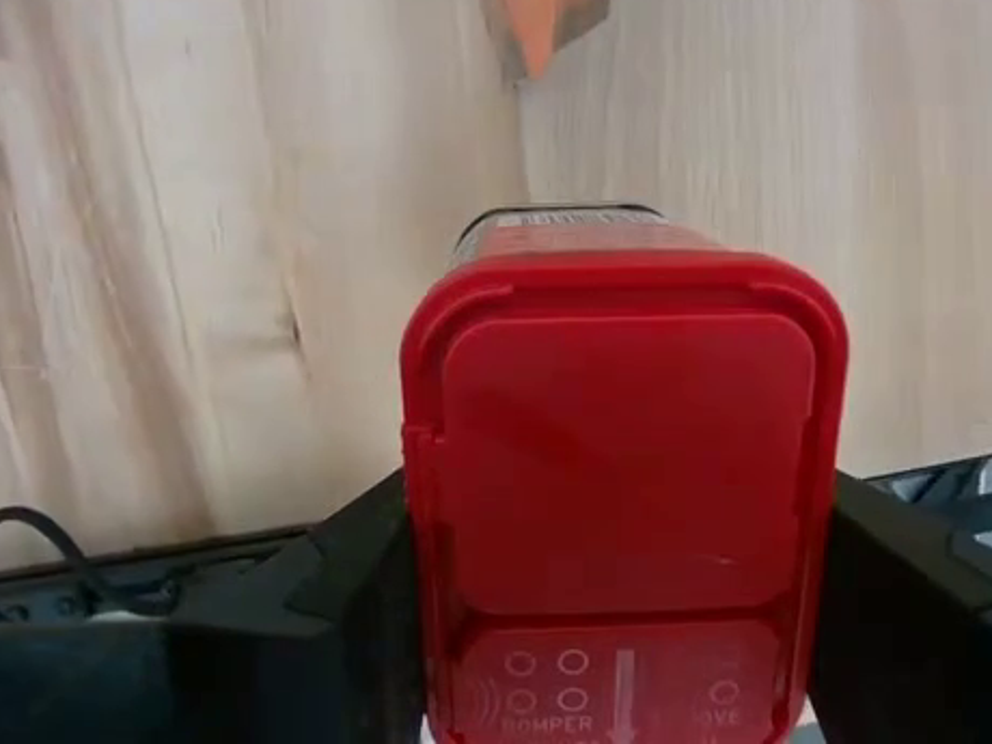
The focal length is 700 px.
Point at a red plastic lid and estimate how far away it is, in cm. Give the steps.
Pixel: (626, 376)
Edges: (410, 497), (831, 497)
Apparent span = 831 − 410 = 421 px
Real span ≈ 4.5 cm
Distance = focal length × real span / apparent span = 700 × 4.5 / 421 = 7.5 cm
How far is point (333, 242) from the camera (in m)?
0.315
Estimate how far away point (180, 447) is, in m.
0.325
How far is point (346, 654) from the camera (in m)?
0.061
